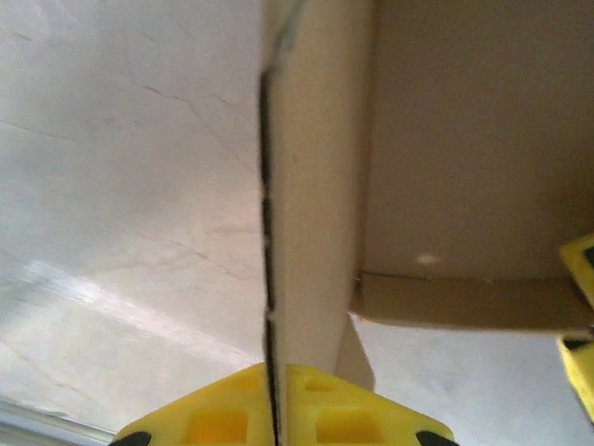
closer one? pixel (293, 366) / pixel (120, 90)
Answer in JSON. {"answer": "pixel (293, 366)"}
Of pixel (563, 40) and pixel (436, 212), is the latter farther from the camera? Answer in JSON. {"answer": true}
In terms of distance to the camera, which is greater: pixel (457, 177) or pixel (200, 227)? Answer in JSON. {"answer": "pixel (200, 227)"}
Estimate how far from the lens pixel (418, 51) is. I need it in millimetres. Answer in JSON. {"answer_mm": 218}
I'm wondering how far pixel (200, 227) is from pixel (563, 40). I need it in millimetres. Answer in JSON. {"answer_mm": 225}
